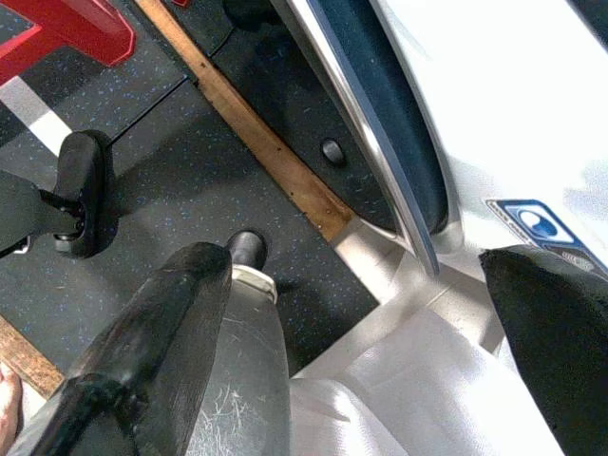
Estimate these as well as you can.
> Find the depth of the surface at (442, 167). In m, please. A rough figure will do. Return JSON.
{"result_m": 0.17}
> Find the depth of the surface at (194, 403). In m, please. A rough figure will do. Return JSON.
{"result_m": 0.08}
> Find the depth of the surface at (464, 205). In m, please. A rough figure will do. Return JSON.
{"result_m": 0.18}
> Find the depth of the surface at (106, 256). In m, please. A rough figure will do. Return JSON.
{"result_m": 0.62}
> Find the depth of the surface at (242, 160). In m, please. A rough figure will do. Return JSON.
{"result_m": 0.61}
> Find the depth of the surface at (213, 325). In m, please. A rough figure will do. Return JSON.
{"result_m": 0.08}
